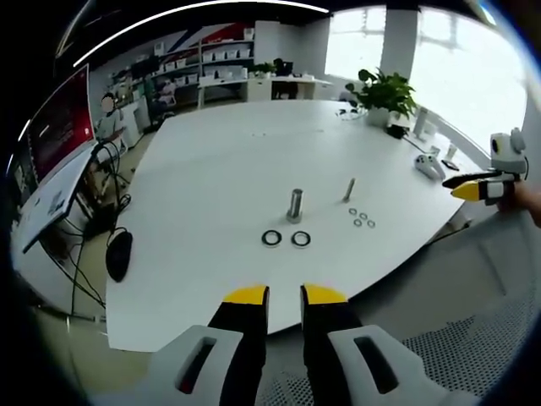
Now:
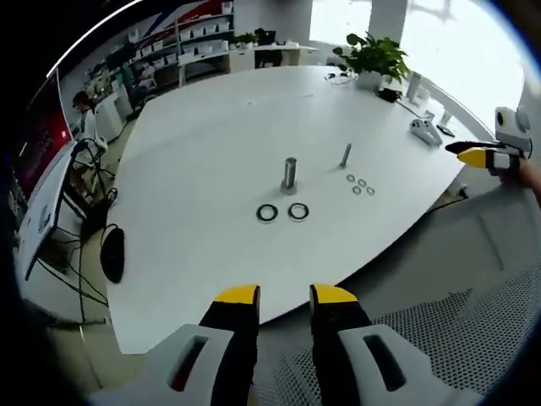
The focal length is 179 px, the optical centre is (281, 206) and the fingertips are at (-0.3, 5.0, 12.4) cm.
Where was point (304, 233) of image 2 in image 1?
[306, 259]
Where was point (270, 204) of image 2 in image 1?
[275, 230]
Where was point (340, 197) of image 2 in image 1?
[341, 228]
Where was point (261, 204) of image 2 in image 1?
[267, 229]
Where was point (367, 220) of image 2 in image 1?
[366, 250]
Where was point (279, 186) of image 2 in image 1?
[284, 214]
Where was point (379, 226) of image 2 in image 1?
[377, 256]
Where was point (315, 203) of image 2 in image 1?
[318, 232]
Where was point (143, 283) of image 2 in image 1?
[144, 287]
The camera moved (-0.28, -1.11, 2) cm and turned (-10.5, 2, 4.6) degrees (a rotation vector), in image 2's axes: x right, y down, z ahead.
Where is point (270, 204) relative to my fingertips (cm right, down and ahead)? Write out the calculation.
Match in image 1: (275, 230)
Lens distortion: small
Without the rotation = (275, 230) rotated by (10.5, -2, -4.6) degrees = (269, 198)
Shift in y = 198 − 204 = -6 px, too small to triangulate
Depth ≈ 31.1 cm
Right of the camera = (x − centre x) × depth ÷ focal length = (270 − 281) × 31.1 ÷ 179 = -1.9 cm
Down from the camera = (y − centre y) × depth ÷ focal length = (204 − 206) × 31.1 ÷ 179 = -0.3 cm
Offset = (right, down, depth) − fingertips = (-1.9, -0.3, 31.1) − (-0.3, 5.0, 12.4) = (-1.6, -5.3, 18.7) cm
Would closing now pinch that exact spot? no
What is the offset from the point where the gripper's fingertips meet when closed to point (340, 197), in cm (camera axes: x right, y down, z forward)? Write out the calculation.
Match in image 1: (341, 228)
Lens distortion: small
Without the rotation = (341, 228) rotated by (10.5, -2, -4.6) degrees = (334, 190)
Shift in y = 190 − 197 = -7 px, too small to triangulate
Depth ≈ 32.2 cm
Right of the camera ≈ 11.0 cm
Down from the camera ≈ -1.6 cm
Offset = (right, down, depth) − fingertips = (11.0, -1.6, 32.2) − (-0.3, 5.0, 12.4) = (11.3, -6.6, 19.8) cm
Would closing now pinch that exact spot? no
